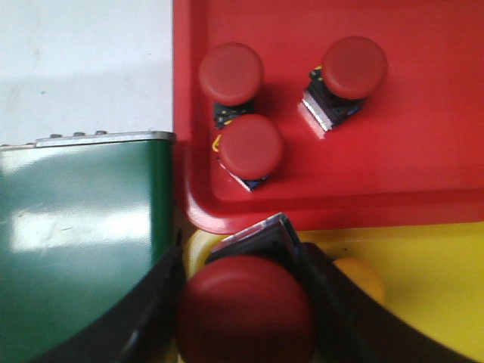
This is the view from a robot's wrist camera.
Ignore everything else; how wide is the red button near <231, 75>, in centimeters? 3.7
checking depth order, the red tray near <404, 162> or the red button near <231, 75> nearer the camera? red button
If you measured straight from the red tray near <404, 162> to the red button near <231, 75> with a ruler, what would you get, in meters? 0.153
